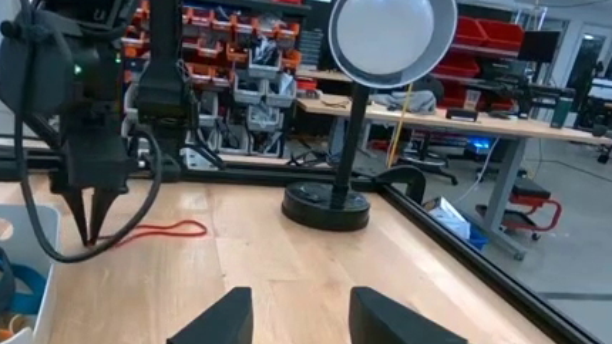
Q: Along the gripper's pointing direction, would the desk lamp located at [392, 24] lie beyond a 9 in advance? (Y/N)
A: Y
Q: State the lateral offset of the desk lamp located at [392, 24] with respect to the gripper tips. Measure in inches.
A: right by 4.9 in
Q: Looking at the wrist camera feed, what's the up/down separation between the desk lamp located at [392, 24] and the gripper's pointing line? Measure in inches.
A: up by 3.2 in
